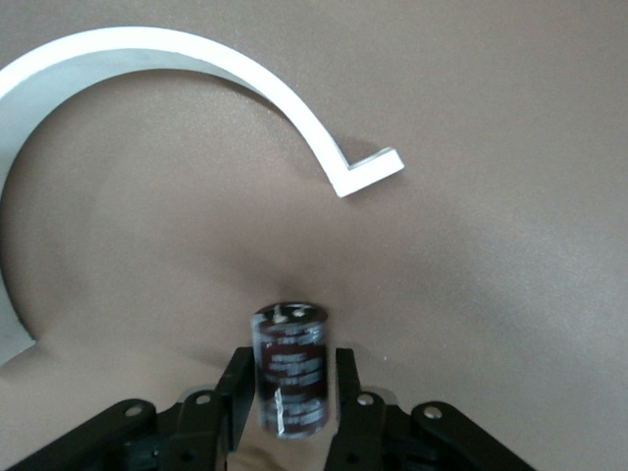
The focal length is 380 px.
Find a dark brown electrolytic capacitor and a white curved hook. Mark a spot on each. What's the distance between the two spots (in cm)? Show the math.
Dark brown electrolytic capacitor: at (290, 378), depth ≈ 14.1 cm
White curved hook: at (196, 59), depth ≈ 13.2 cm
Difference across the image ≈ 11.9 cm
Depth difference = 14.1 - 13.2 = 0.9 cm
Distance = √(difference across the image² + depth difference²) = √(11.9² + 0.9²) = 11.9 cm
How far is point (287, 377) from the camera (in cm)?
14.1
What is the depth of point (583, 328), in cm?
17.1
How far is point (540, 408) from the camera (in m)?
0.177
